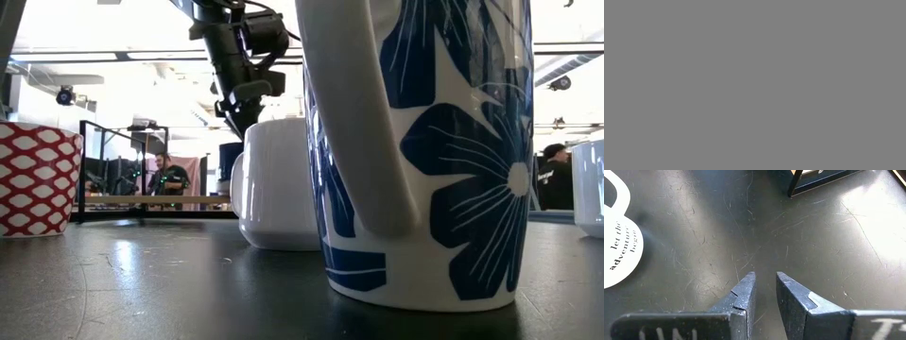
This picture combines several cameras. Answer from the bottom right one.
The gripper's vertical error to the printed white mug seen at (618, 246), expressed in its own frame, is 9 millimeters up.
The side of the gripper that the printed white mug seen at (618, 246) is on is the left.
